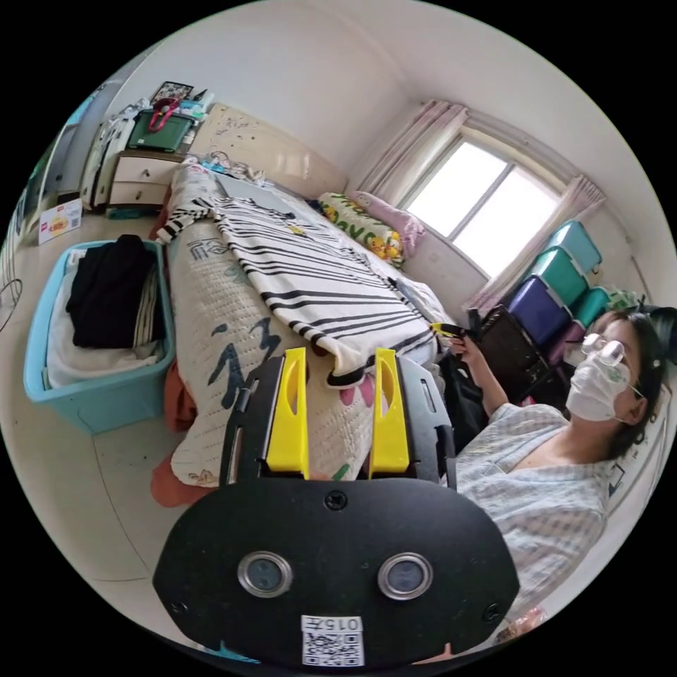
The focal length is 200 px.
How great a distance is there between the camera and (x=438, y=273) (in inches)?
105.70

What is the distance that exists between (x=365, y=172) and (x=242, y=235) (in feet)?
12.750

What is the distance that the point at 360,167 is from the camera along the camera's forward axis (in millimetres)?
2908

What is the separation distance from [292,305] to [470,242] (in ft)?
11.197

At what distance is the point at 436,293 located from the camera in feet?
8.989

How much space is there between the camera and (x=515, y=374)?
1.510 m

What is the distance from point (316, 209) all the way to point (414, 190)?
1.814 meters

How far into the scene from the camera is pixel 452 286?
8.520 ft

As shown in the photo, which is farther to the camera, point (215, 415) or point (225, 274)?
point (225, 274)

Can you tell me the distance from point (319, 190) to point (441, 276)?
8.763 feet

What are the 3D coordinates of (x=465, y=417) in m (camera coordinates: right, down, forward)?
(0.500, 0.290, 0.679)

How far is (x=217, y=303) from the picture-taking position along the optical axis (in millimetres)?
273

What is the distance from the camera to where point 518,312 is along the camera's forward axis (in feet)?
4.863

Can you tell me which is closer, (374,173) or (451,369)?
(451,369)

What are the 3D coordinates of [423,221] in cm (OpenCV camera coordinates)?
(140.1, -210.3, 281.6)

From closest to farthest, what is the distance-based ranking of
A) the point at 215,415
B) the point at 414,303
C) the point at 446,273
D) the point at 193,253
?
the point at 215,415, the point at 193,253, the point at 414,303, the point at 446,273

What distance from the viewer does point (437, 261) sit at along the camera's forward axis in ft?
8.707

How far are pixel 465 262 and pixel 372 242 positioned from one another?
1.453m

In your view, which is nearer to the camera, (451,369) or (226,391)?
(226,391)

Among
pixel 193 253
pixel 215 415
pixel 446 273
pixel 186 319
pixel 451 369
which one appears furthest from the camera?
pixel 446 273

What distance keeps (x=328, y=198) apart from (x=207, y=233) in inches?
110.72

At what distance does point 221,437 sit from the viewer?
198 millimetres

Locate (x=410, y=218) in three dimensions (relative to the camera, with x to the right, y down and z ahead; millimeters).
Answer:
(905, -1641, 2173)
